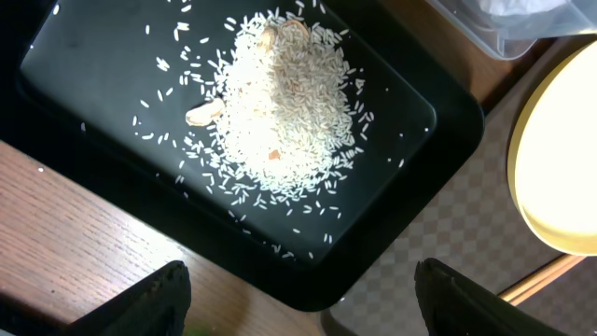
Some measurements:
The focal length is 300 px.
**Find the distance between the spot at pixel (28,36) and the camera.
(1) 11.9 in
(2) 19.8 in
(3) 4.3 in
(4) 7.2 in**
4

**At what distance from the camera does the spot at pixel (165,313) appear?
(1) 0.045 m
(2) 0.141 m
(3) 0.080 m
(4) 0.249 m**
3

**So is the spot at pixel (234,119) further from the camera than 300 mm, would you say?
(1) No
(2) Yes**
1

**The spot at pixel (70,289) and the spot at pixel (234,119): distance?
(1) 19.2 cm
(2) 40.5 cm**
1

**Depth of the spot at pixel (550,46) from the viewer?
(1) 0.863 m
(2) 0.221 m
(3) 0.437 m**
2

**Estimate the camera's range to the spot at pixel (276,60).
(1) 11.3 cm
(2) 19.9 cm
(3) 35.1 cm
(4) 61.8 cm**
2

